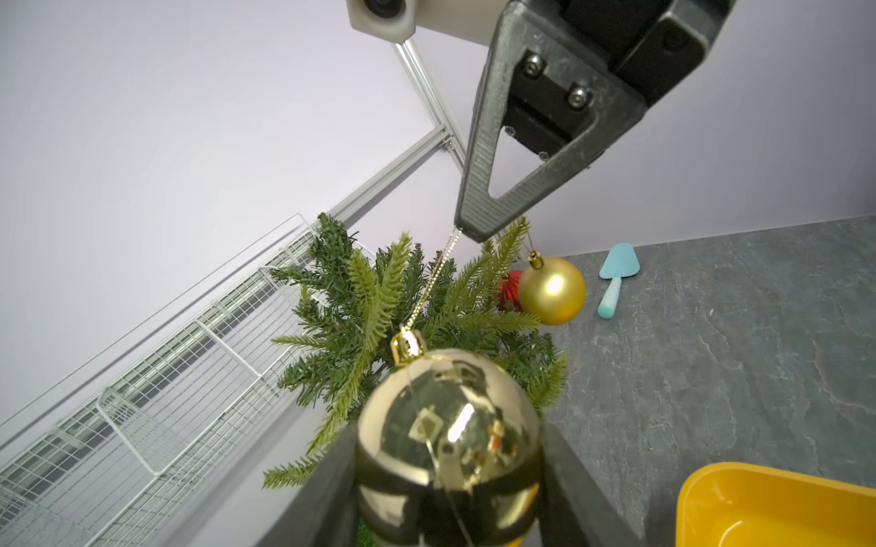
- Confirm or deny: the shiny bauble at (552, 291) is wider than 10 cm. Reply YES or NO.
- NO.
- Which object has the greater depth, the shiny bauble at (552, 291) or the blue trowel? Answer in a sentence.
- From the camera's viewpoint, the farther of the shiny bauble at (552, 291) and the blue trowel is the blue trowel.
